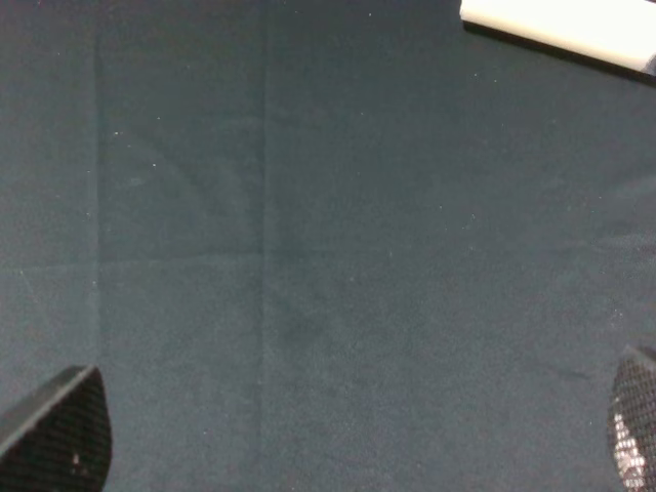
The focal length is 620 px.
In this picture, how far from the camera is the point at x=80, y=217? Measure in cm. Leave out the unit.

40.8

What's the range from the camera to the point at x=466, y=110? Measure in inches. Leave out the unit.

18.0

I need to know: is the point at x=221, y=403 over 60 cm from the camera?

No.

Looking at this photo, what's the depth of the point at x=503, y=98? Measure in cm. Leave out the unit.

46.3

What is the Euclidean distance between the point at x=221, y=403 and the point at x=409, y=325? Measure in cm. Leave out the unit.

11.7

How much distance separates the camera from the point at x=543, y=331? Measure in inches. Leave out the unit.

14.6

